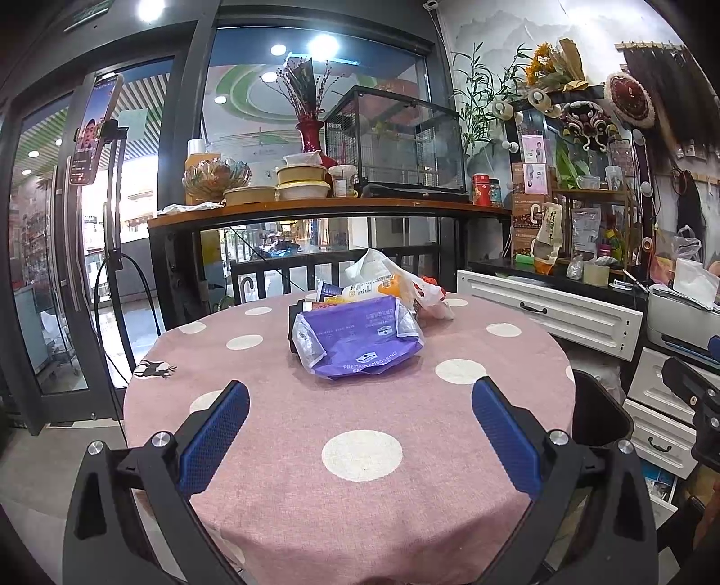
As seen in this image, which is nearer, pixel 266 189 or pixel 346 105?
pixel 266 189

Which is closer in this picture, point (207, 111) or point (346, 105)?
point (346, 105)

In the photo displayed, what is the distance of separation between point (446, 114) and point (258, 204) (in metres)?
1.09

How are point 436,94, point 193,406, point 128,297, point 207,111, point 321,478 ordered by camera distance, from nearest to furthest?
point 321,478 < point 193,406 < point 436,94 < point 207,111 < point 128,297

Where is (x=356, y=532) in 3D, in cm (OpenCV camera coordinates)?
(-0.3, 15.7, 14.1)

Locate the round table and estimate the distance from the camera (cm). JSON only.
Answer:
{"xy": [360, 495], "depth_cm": 17.4}

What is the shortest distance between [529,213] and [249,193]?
1.14 meters

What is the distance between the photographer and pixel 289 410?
0.28m

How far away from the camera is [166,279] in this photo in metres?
0.68

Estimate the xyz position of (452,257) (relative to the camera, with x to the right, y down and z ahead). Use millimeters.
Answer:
(570, -282, 1647)

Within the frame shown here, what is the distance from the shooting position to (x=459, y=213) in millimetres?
1212

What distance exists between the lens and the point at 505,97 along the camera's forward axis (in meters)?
1.00

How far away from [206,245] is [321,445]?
129.5 cm

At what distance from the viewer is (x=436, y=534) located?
0.13 m

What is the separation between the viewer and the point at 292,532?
139 mm

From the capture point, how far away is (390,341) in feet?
1.22

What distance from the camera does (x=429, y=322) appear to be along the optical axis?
53.5 cm

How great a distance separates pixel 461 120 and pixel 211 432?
1767 mm
